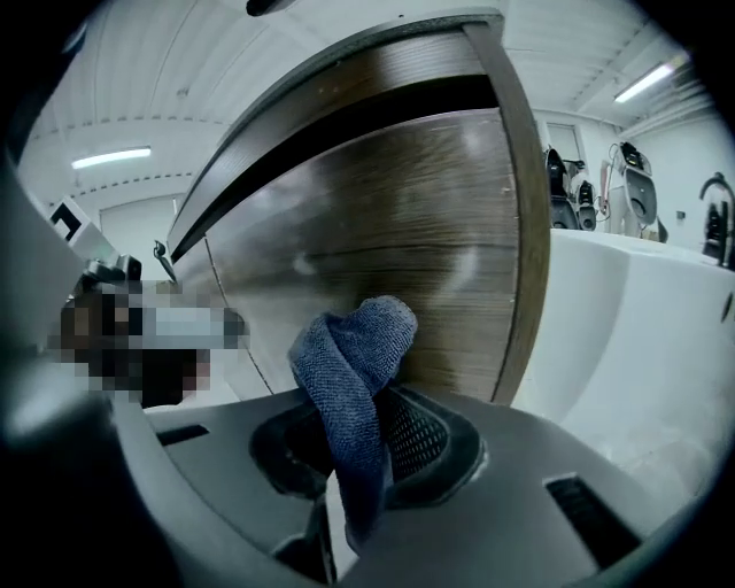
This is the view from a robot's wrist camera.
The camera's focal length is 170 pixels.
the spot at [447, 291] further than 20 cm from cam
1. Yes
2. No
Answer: 2.
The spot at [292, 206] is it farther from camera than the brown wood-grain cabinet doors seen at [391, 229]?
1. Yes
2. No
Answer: 1.
